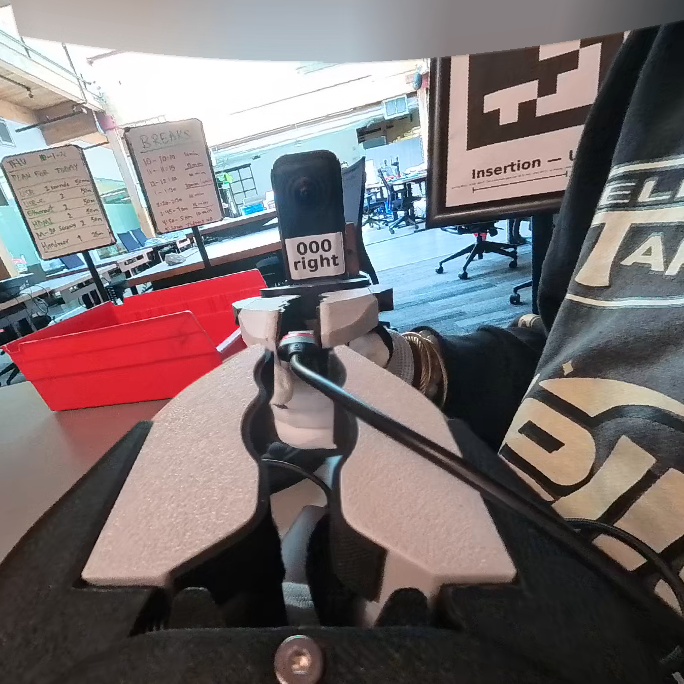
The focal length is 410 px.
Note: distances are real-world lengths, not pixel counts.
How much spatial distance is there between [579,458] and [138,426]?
19.1cm

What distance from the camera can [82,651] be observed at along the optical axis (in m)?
0.047

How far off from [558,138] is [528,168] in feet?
0.122

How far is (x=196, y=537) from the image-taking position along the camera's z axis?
6.3 cm

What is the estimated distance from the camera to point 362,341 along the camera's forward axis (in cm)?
23.0

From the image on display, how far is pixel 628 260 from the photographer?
21.3 centimetres

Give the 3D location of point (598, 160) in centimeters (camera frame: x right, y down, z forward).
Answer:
(14.8, -10.3, 26.9)

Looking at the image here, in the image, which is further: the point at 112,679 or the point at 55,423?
the point at 55,423

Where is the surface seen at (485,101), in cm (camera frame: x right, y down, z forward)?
(16.5, -28.0, 54.0)

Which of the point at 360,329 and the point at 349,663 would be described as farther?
the point at 360,329

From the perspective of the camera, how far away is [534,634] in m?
0.055

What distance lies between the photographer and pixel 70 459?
377 mm

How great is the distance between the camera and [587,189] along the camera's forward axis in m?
0.275

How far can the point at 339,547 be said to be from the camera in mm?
72

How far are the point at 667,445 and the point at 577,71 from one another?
48.0 cm

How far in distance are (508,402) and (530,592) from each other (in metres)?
0.249

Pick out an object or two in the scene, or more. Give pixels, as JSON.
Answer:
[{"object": "black cable", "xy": [396, 427]}]
